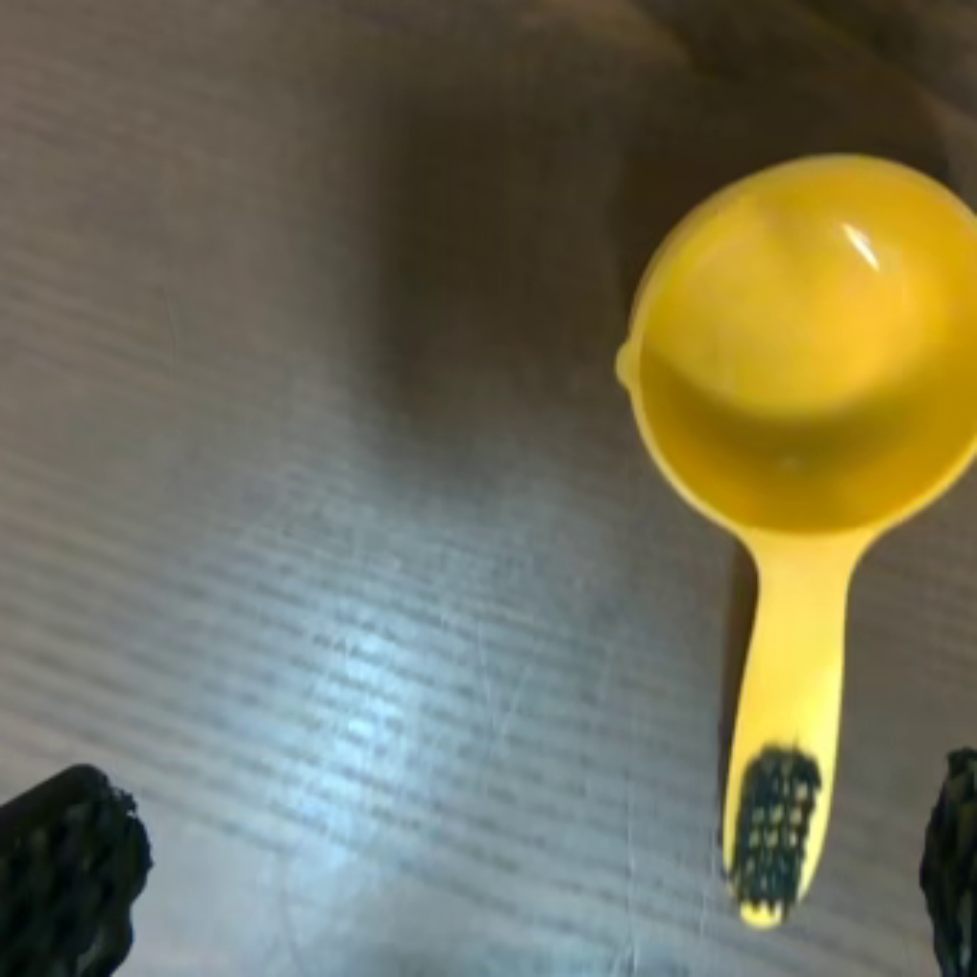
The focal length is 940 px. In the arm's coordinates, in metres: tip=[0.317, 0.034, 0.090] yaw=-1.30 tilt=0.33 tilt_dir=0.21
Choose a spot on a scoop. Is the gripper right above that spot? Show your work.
Scoop: pixel (822, 350)
Spot straight below the gripper: (524, 597)
Offset right in the image ≈ 0.058 m
Offset up in the image ≈ 0.050 m
Image right, in the arm's axes = (cos(yaw), sin(yaw)) = (cos(-1.30), sin(-1.30)) = (0.267, -0.964)
Image up, in the arm's axes = (-sin(yaw), cos(yaw)) = (0.964, 0.267)
Move = offset right * image right + offset up * image up = 0.058 * (0.267, -0.964) + 0.050 * (0.964, 0.267) = (0.064, -0.043) m
New position = tip + move = (0.317, 0.034) + (0.064, -0.043) = (0.381, -0.009) m
Distance to move = sqrt(0.064^2 + (-0.043)^2) = 0.077 m
Lined up (within 0.02 m)? 0.077 >= 0.02, so no
